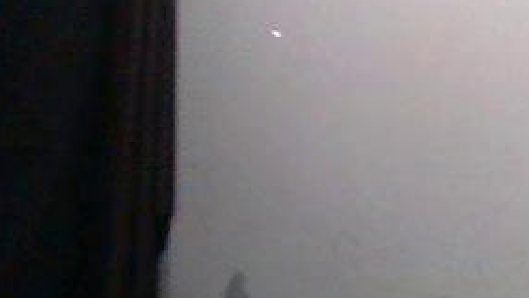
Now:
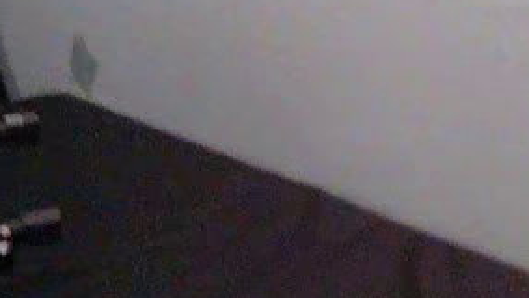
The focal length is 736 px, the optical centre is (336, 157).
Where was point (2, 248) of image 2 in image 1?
out of view
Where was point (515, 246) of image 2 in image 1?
out of view
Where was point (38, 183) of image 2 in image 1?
out of view
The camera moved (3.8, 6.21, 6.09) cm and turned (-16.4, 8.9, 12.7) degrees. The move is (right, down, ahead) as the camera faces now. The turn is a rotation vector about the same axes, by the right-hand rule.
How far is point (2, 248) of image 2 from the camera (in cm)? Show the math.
Same point in image 1: out of view, so can't triangulate
Depth ≈ 35.2 cm
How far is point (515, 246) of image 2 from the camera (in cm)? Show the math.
Same point in image 1: out of view, so can't triangulate
Depth ≈ 49.7 cm
